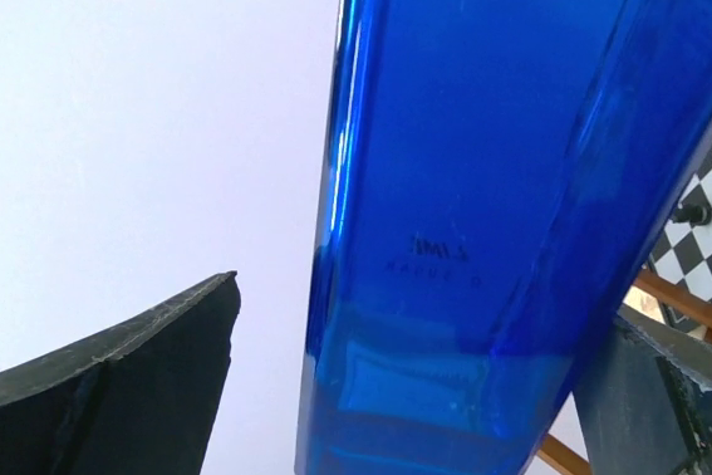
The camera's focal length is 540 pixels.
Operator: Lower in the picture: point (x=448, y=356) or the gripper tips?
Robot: point (x=448, y=356)
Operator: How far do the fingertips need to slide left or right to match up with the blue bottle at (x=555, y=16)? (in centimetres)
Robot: 2.7 centimetres to the right
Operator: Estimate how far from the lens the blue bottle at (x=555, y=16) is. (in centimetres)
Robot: 7.9 centimetres
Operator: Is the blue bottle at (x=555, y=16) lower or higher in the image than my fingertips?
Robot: higher
